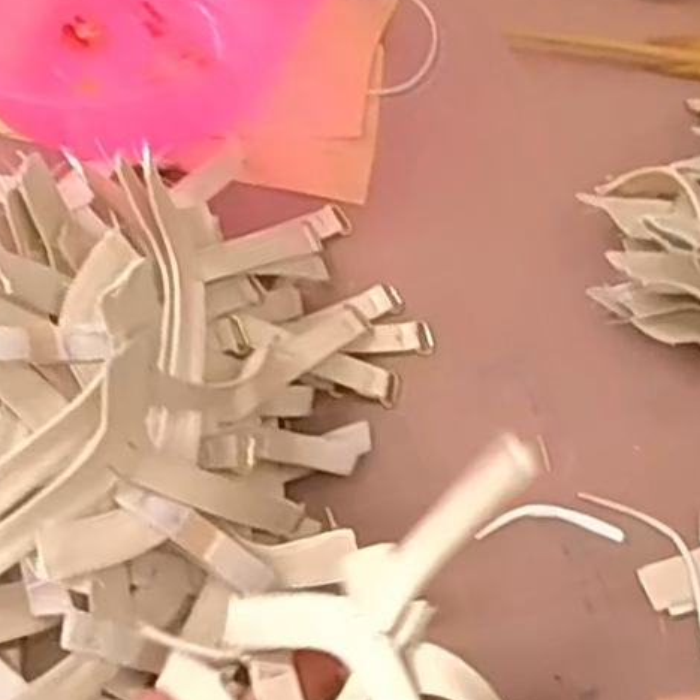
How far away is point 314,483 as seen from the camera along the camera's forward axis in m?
0.405

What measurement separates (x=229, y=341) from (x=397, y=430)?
8.8 cm

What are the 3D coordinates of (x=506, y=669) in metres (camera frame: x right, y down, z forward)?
(0.064, 0.132, 0.386)

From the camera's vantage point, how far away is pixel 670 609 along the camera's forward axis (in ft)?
1.282

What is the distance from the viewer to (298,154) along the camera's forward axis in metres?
0.475

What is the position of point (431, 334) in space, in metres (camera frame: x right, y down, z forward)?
(0.038, -0.007, 0.444)

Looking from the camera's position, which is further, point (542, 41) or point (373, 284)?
point (542, 41)

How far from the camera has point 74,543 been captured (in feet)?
1.041

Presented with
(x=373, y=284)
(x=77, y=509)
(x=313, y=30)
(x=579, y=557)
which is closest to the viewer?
(x=77, y=509)

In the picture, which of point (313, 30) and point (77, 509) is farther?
point (313, 30)

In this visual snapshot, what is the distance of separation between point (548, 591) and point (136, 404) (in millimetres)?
194

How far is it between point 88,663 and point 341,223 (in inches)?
9.21

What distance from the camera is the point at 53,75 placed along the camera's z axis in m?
0.480

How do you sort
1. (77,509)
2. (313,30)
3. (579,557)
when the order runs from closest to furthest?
(77,509) < (579,557) < (313,30)

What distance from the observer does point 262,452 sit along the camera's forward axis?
392 millimetres

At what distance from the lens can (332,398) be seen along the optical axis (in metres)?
0.427

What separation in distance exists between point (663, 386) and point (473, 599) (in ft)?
0.436

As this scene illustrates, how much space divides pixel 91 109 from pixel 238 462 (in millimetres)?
204

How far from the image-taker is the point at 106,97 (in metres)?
0.474

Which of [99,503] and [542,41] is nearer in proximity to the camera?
[99,503]

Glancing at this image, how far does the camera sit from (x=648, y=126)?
488 mm

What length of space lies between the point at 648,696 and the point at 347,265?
230 mm

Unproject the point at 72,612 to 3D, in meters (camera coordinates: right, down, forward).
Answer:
(-0.096, 0.091, 0.324)
